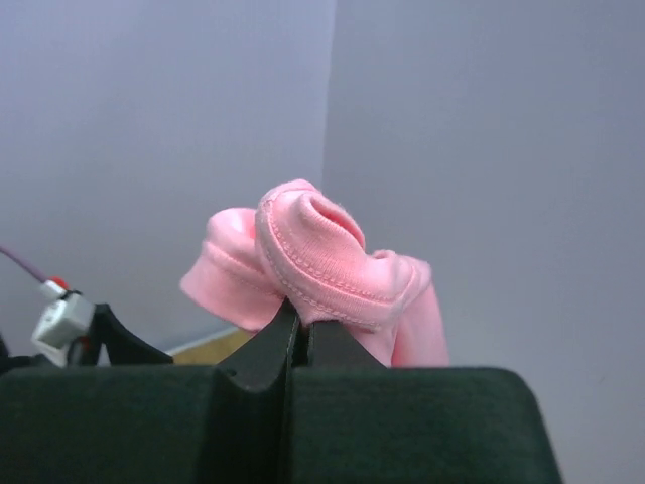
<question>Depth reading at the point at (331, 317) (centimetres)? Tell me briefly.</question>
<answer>Somewhere near 11.4 cm.</answer>
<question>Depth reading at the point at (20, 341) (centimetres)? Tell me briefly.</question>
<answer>Somewhere near 76.4 cm.</answer>
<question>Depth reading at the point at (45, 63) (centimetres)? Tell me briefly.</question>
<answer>Somewhere near 56.7 cm.</answer>
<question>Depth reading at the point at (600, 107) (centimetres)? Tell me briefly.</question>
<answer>Somewhere near 44.0 cm.</answer>
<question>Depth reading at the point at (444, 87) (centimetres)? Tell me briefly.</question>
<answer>Somewhere near 60.5 cm.</answer>
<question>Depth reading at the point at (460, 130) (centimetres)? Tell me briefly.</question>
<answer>Somewhere near 60.1 cm.</answer>
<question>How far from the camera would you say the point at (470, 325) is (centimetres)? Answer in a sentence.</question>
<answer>Its depth is about 67.6 cm.</answer>
